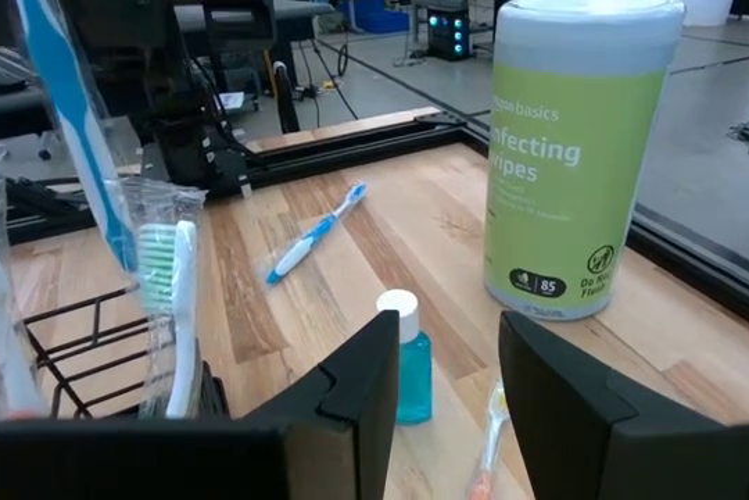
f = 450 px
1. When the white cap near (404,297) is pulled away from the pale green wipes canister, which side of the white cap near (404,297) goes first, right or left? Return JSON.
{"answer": "left"}
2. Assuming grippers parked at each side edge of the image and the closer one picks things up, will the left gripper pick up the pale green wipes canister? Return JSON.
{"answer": "no"}
